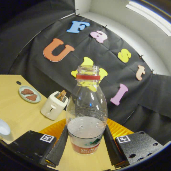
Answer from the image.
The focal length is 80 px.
Taking depth into account, the orange coaster located at column 55, row 129 and the open bottle located at column 86, row 111 are 2 inches apart.
Of point column 78, row 44 and the open bottle located at column 86, row 111, the more remote from the camera is point column 78, row 44.
The distance from the camera to point column 73, row 40 exceeds that to the orange coaster located at column 55, row 129 by 28 inches.
Measured point to point, point column 26, row 115 and point column 57, row 97 are 10 inches apart.
From the lens, point column 98, row 46 is about 34 inches away.
The front-to-back separation from point column 26, row 115 back to point column 57, row 97 is 7 inches.
